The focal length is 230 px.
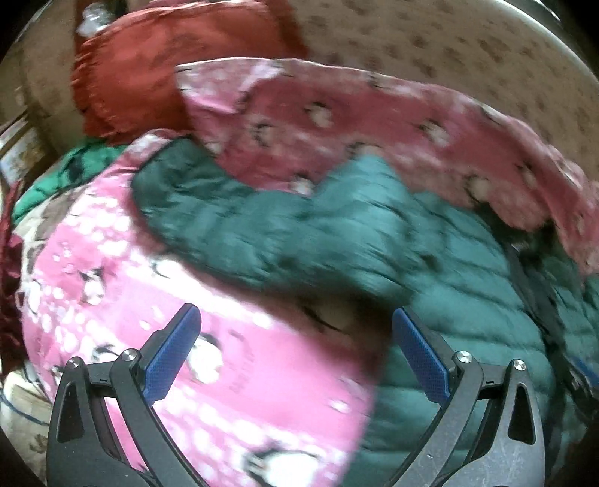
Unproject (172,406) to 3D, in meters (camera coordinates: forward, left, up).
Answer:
(0.135, 0.102, -0.131)

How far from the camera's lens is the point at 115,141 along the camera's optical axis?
254 mm

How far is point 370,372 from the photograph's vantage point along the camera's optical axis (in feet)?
0.512

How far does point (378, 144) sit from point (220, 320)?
306mm

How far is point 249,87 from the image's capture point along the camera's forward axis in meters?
0.284

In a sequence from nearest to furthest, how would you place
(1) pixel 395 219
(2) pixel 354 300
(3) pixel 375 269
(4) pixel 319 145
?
1. (3) pixel 375 269
2. (1) pixel 395 219
3. (2) pixel 354 300
4. (4) pixel 319 145

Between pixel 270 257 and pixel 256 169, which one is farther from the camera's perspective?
pixel 256 169

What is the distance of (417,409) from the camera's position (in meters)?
0.110

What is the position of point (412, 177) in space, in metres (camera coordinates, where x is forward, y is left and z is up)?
(0.301, -0.171, 0.101)

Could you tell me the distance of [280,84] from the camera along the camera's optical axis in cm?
30.8

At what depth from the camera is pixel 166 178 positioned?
0.256 m

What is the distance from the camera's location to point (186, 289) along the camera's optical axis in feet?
0.707

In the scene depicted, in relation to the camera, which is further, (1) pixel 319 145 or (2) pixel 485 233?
(1) pixel 319 145

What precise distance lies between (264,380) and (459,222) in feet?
0.966

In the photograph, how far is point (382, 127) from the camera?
293 mm

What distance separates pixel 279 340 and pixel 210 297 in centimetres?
8.2

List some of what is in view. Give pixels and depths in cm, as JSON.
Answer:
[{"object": "pink blanket", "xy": [112, 269], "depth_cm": 22.2}]

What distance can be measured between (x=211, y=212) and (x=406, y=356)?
9.88 inches
